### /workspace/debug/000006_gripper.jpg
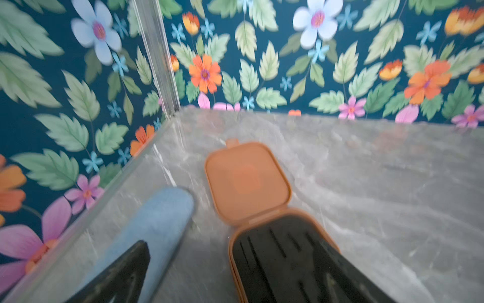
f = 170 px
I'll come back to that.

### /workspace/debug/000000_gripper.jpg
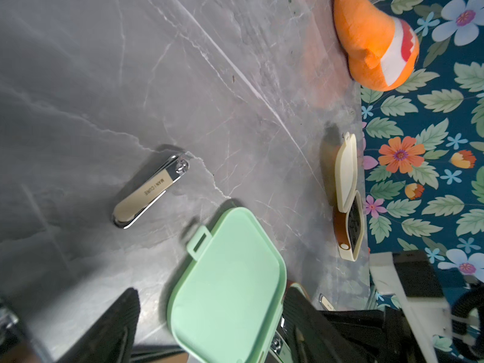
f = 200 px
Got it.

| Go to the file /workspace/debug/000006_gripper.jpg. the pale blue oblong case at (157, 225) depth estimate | 18.7 cm |
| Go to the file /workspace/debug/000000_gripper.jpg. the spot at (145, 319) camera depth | 11.7 cm |
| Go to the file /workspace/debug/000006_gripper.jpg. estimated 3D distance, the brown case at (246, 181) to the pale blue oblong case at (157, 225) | 11.6 cm |
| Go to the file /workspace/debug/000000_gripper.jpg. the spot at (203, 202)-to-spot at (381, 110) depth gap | 43.8 cm |
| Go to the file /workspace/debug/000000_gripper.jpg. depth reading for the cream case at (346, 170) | 35.8 cm |
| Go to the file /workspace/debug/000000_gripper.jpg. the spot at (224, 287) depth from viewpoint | 17.0 cm |
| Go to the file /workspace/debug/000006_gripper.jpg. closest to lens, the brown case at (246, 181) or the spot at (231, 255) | The spot at (231, 255) |
